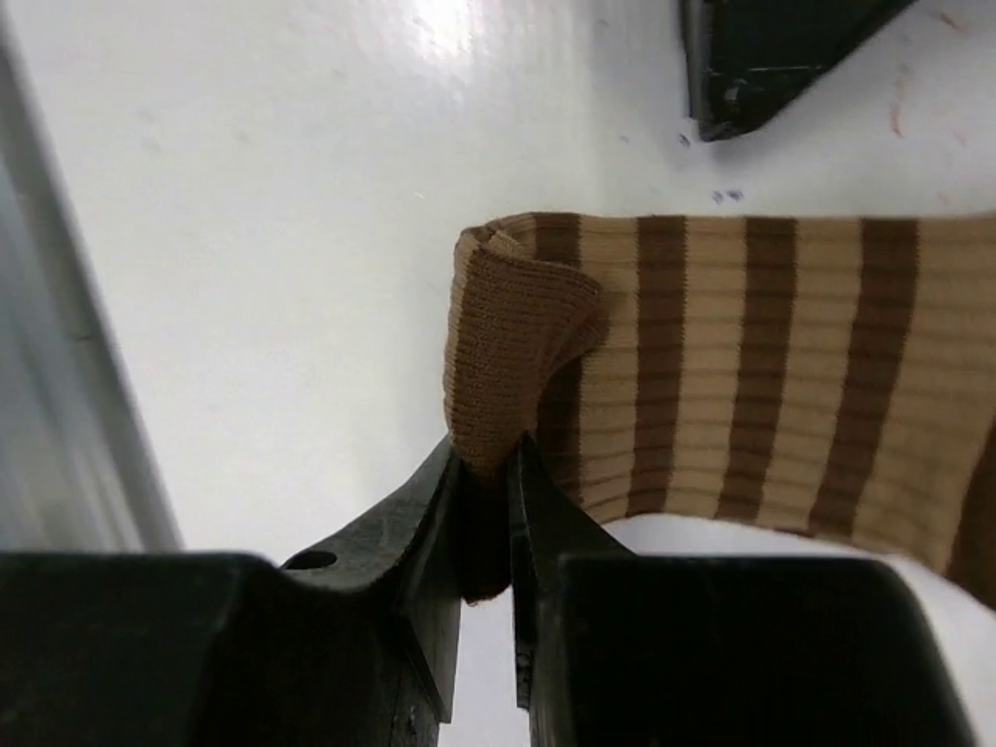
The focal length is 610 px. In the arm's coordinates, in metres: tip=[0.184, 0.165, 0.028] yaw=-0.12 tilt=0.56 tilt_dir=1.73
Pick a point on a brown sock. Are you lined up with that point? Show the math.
Brown sock: at (786, 374)
Where the gripper would land: (506, 411)
Offset right in the picture ≈ 0.069 m
Offset up in the picture ≈ 0.017 m
Picture right, in the arm's axes = (cos(yaw), sin(yaw)) = (cos(-0.12), sin(-0.12)) = (0.993, -0.120)
Picture up, in the arm's axes = (-sin(yaw), cos(yaw)) = (0.120, 0.993)
Move = offset right × picture right + offset up × picture up = 0.069 × (0.993, -0.120) + 0.017 × (0.120, 0.993) = (0.071, 0.009) m
New position = tip + move = (0.184, 0.165) + (0.071, 0.009) = (0.255, 0.174) m
Length of the move = √(0.071² + 0.009²) = 0.072 m
Lined up (within 0.02 m)? 0.072 ≥ 0.02, so no
